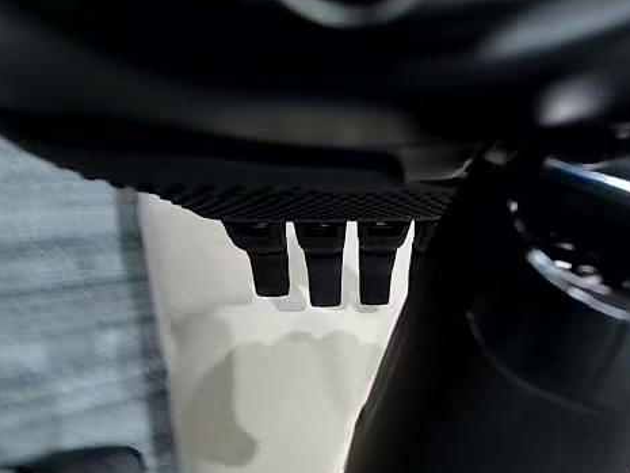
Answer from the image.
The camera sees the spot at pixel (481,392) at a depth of 60 millimetres.
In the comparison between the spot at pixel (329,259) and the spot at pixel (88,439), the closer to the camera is the spot at pixel (329,259).
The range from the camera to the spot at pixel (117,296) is 616 millimetres.
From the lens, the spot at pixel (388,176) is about 69 millimetres away.
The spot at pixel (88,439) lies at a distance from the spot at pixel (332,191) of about 621 millimetres.
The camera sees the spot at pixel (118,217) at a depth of 655 millimetres.
